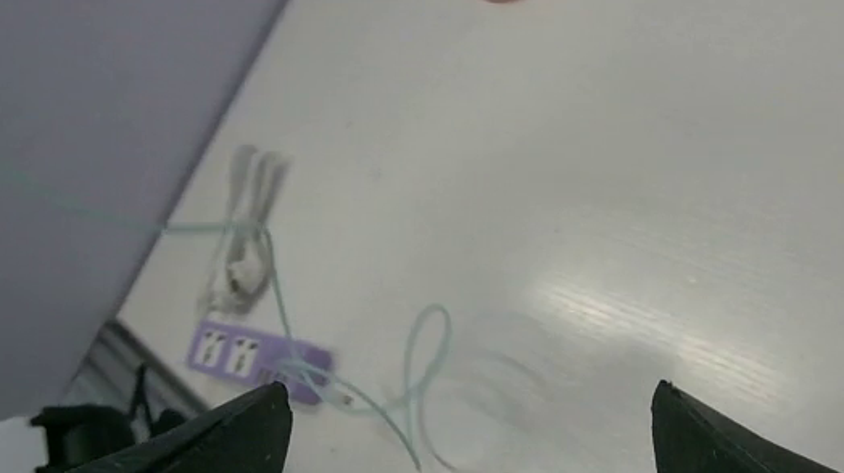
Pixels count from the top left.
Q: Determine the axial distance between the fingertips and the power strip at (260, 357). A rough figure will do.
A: 24 centimeters
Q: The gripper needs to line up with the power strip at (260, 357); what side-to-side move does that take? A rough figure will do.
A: 20 centimeters left
